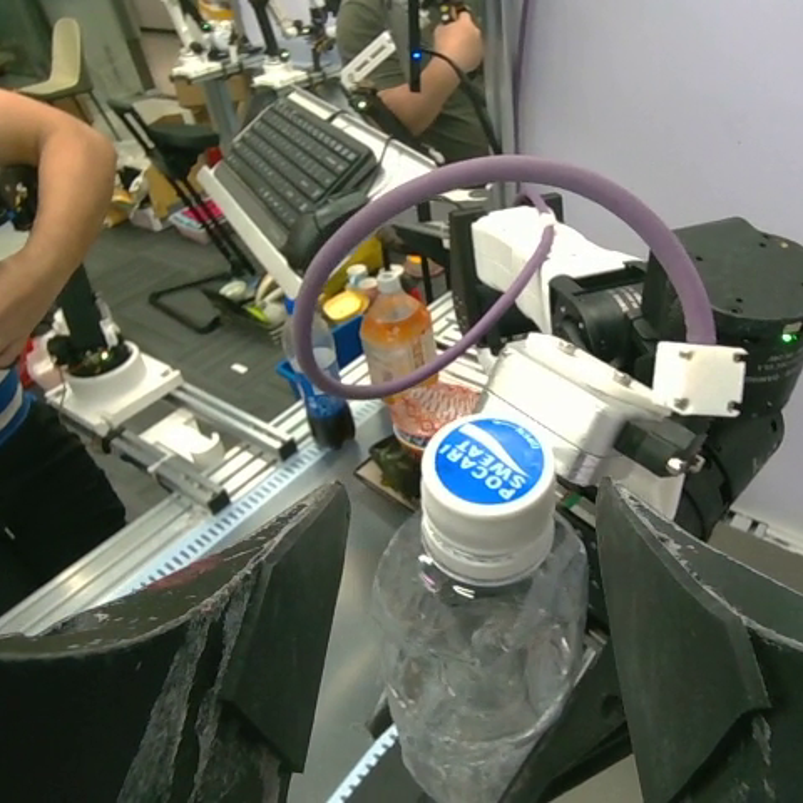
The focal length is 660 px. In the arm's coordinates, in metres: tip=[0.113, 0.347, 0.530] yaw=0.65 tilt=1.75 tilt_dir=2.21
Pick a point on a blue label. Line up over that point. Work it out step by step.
Blue label: at (491, 460)
Spot straight below the gripper: (471, 495)
Gap right in the image ~ 0.004 m
Gap up in the image ~ 0.002 m
Image right, in the arm's axes = (cos(yaw), sin(yaw)) = (cos(0.65), sin(0.65)) = (0.796, 0.605)
Image up, in the arm's axes = (-sin(yaw), cos(yaw)) = (-0.605, 0.796)
Move = gap right * image right + gap up * image up = 0.004 * (0.796, 0.605) + 0.002 * (-0.605, 0.796) = (0.002, 0.004) m
Goal = tip + move = (0.113, 0.347) + (0.002, 0.004) = (0.115, 0.351) m
Length of the move = sqrt(0.002**2 + 0.004**2) = 0.004 m
Lined up before moving (within 0.02 m)? 0.004 < 0.02, so yes
